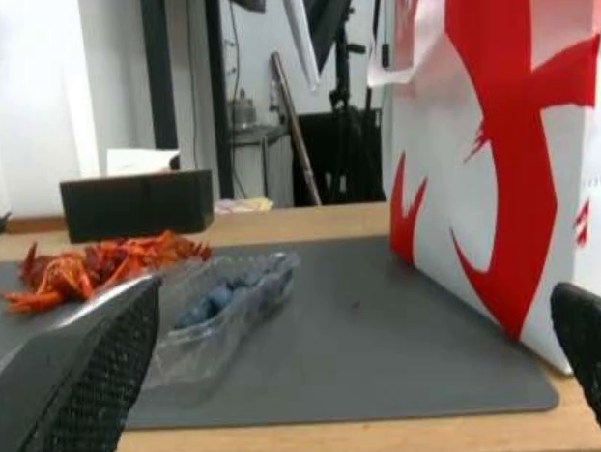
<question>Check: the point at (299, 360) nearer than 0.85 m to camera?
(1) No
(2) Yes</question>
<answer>2</answer>
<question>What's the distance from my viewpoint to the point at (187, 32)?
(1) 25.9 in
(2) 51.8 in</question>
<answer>2</answer>
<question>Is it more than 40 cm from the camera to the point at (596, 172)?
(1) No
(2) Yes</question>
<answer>1</answer>
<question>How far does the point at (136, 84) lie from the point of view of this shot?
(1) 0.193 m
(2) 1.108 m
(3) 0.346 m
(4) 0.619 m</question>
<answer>2</answer>
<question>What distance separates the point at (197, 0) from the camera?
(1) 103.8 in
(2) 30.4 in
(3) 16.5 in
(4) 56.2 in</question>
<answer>4</answer>
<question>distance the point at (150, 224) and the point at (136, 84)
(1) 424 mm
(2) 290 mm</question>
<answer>1</answer>
